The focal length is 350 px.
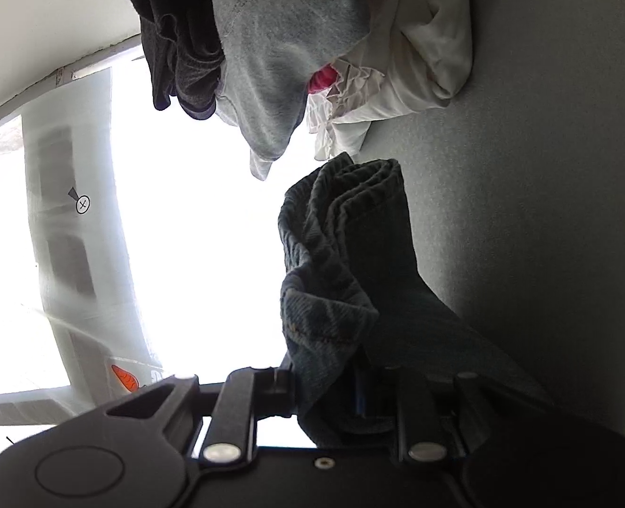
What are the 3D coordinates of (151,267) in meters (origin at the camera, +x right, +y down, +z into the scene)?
(-0.240, 0.018, 0.486)

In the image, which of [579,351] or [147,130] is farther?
[147,130]

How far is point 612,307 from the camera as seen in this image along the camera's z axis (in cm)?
9.8

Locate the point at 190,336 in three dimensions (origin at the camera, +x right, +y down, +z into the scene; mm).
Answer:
(-183, 121, 493)

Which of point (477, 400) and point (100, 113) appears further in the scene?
point (100, 113)

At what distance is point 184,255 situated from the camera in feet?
1.62

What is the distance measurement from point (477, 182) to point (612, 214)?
3.94 inches

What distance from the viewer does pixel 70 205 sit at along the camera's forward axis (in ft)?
1.52

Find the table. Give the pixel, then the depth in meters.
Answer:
[557,173], 0.119 meters

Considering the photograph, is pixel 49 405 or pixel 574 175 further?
pixel 49 405

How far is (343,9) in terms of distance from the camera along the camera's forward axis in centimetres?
10.8

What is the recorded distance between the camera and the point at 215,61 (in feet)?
0.59

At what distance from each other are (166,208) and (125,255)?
9.7cm

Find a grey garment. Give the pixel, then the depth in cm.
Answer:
(283, 47), 13.4 cm

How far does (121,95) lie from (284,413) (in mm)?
551

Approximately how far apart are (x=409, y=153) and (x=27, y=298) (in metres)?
0.63

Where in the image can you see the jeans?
(343, 244)

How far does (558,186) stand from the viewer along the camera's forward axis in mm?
120

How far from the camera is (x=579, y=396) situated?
0.12m

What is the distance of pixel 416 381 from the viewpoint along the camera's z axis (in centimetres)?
8.6
